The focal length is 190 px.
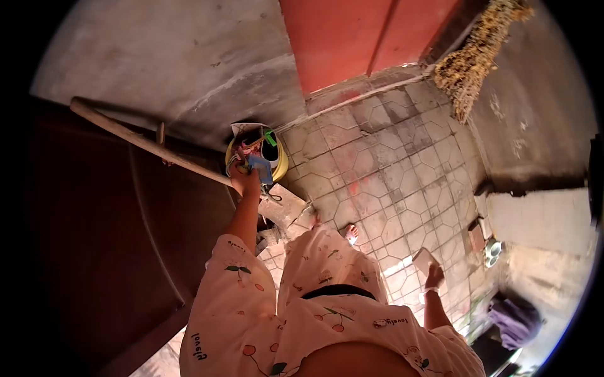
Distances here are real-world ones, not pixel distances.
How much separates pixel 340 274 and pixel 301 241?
0.182 meters

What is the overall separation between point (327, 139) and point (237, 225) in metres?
0.882

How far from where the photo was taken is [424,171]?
1.168 metres

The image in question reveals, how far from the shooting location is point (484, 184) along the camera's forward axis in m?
1.048

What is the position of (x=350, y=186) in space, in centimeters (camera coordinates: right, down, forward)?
(25.2, 1.7, 117.7)

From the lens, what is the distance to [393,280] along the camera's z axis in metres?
1.156

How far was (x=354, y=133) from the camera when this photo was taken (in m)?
1.188

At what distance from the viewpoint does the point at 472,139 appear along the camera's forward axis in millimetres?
1084

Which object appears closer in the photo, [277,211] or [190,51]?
[190,51]

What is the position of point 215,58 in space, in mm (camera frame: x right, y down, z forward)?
(-259, -344, 399)

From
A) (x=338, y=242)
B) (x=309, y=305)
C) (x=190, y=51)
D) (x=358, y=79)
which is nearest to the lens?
(x=309, y=305)

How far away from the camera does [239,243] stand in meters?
0.351

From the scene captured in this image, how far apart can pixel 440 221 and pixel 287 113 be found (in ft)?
4.118

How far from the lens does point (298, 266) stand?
22.57 inches

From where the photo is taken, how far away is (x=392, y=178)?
3.839 feet

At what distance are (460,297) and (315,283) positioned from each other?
1580mm

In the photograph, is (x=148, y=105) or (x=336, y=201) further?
(x=336, y=201)

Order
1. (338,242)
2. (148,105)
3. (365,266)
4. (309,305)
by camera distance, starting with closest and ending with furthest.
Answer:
(309,305), (148,105), (365,266), (338,242)

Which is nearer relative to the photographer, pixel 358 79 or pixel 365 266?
pixel 365 266

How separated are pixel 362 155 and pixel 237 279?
3.488ft

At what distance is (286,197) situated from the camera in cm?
112.9

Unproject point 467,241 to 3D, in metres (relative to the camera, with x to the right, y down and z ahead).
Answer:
(1.279, 0.465, 1.118)

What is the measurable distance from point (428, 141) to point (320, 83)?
842 mm
